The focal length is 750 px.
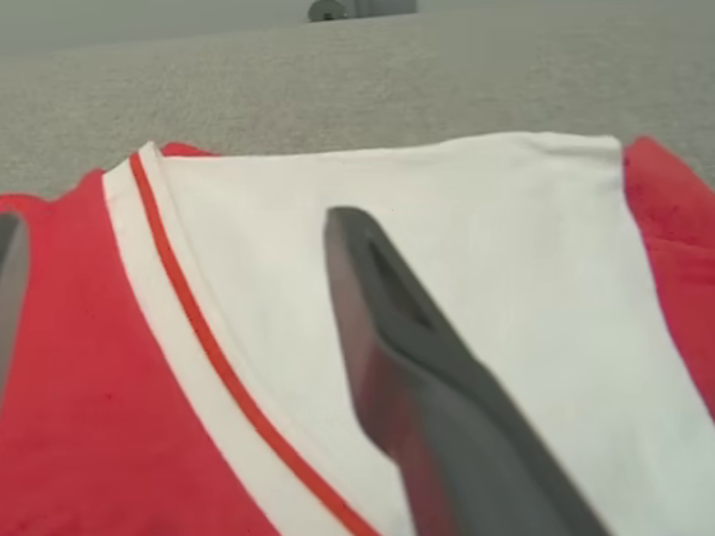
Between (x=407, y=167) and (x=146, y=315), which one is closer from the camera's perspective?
(x=146, y=315)

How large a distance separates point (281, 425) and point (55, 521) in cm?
4.9

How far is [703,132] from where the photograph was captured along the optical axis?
0.953ft

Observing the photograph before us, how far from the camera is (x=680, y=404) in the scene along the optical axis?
0.18 metres

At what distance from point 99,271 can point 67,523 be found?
63 millimetres

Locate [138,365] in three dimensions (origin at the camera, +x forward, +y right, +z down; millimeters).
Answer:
(163, -47, 22)

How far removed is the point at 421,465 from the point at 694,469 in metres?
0.10

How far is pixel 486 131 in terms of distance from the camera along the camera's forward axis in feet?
0.98

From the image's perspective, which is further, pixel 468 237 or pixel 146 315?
pixel 468 237

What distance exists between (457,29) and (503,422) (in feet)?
1.05

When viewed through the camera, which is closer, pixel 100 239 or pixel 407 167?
pixel 100 239

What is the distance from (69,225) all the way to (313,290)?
6.9 cm

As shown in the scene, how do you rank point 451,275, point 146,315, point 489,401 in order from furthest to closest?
point 451,275, point 146,315, point 489,401

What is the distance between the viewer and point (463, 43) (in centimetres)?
36.0

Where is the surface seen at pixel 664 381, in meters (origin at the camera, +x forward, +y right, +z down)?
(0.181, 0.061, 0.023)

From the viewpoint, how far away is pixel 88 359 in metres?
0.16

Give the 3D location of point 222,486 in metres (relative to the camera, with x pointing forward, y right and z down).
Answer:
(0.151, -0.026, 0.043)

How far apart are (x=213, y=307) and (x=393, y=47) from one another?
8.82 inches

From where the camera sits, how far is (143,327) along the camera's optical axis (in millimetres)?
169

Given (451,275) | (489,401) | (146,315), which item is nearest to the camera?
(489,401)

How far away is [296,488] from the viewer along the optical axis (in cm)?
15.2

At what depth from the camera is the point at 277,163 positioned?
8.18 inches

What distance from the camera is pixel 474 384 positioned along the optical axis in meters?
0.09
